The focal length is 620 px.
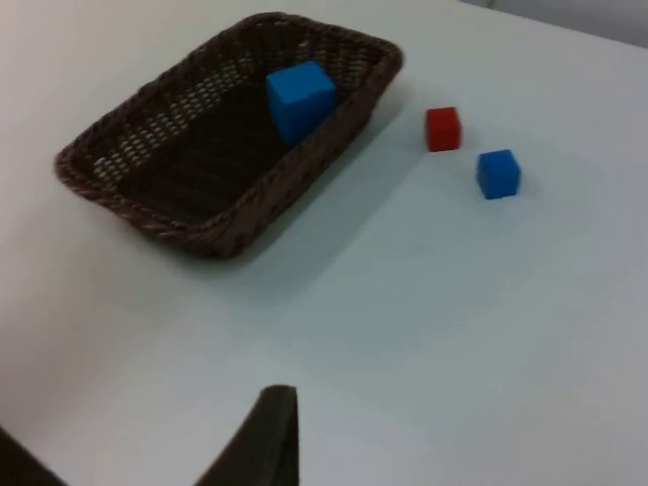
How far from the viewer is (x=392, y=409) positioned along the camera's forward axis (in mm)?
418

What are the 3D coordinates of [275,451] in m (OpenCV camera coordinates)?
(-0.007, 0.028, 0.090)

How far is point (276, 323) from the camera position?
47.2cm

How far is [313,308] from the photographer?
1.572ft

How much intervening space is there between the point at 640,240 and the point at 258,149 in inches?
13.46

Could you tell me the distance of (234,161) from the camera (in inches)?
23.01

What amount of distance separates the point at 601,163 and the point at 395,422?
318mm

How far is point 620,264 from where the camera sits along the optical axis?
19.04 inches

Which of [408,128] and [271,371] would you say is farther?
[408,128]

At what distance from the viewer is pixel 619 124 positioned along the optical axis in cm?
59.4

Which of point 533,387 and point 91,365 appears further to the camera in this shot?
point 91,365

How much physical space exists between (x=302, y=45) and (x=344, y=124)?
0.488 feet

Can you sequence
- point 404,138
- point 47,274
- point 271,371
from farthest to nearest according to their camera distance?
1. point 404,138
2. point 47,274
3. point 271,371

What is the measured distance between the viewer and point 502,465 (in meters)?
0.387

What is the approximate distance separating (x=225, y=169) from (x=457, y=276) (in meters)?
0.238

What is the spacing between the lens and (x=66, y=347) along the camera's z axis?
1.554 ft

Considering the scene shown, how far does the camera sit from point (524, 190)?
545 mm

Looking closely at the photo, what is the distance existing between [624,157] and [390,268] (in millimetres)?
248

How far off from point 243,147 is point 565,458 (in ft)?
1.269

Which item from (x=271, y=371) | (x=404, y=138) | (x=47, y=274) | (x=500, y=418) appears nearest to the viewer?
(x=500, y=418)

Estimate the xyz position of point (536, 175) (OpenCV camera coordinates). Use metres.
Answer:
(0.191, -0.076, 0.556)

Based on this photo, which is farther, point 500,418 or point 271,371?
point 271,371

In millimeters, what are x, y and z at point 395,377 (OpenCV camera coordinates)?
(51, 82, 434)
